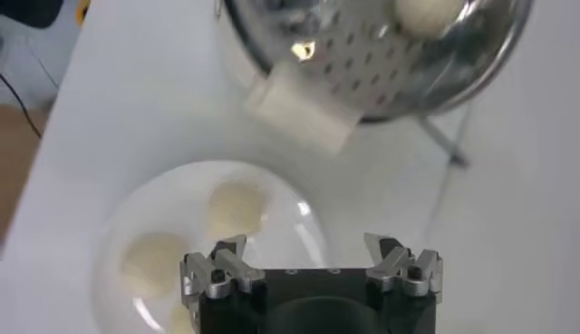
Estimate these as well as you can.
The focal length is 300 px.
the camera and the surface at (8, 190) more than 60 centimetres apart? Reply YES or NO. YES
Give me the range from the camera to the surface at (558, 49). 55.3 centimetres
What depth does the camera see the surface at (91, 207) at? 37.9 centimetres
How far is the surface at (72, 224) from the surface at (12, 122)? 79.5 centimetres
